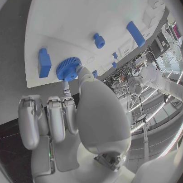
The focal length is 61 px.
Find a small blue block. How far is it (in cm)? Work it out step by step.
Pixel: (45, 62)
Endpoints: (44, 48), (44, 77)
Apparent size = 77 − 48 = 29 px
Real size ≈ 3.1 cm
Distance = focal length × real size / apparent size = 61 × 3.1 / 29 = 6.5 cm
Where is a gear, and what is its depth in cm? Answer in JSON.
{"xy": [67, 69], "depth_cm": 11.6}
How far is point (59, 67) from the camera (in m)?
0.110
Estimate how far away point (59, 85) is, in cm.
22.3
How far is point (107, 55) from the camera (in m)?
0.170
